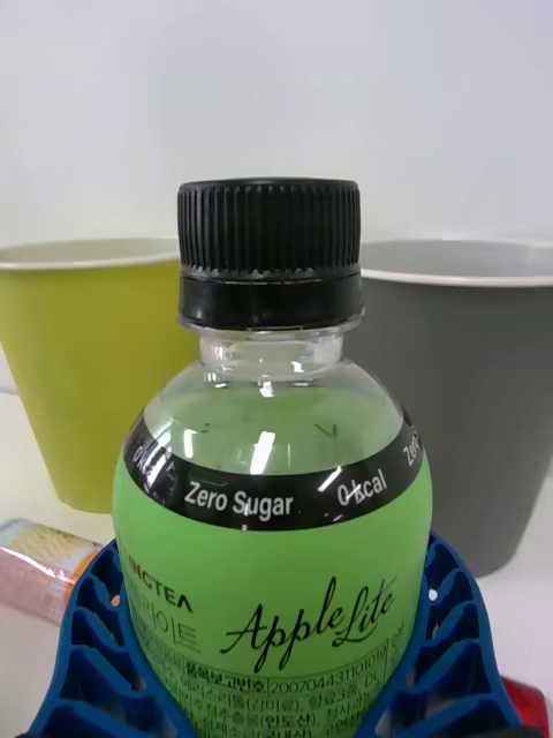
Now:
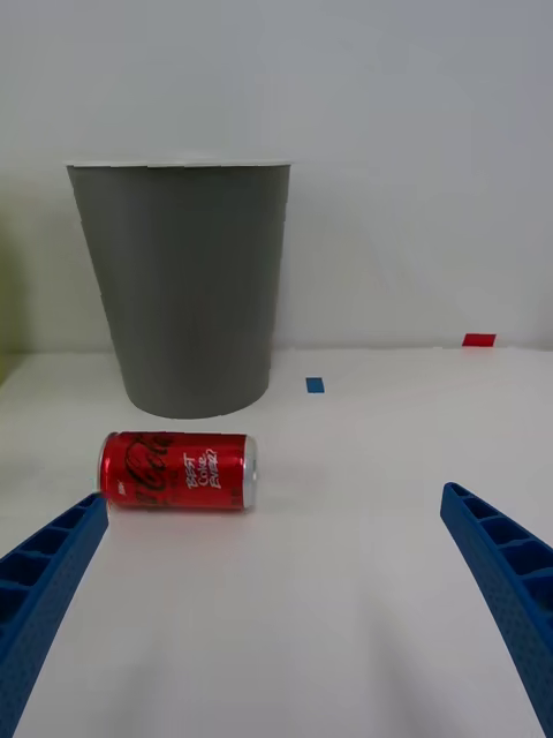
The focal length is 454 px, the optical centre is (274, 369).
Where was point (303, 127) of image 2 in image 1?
out of view
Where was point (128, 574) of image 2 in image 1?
out of view
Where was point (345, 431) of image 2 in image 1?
out of view
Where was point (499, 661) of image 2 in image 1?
out of view
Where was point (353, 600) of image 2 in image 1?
out of view
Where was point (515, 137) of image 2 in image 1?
out of view
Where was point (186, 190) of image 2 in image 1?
[482, 313]
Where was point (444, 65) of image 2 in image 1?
out of view
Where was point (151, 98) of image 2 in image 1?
[411, 168]
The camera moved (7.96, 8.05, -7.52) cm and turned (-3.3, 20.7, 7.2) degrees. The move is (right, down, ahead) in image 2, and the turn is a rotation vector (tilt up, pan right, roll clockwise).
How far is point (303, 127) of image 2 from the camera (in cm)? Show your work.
In image 1: out of view, so can't triangulate
Depth by eye ≈ 48.6 cm
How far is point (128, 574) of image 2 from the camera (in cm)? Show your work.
In image 1: out of view, so can't triangulate
Depth by eye ≈ 27.7 cm
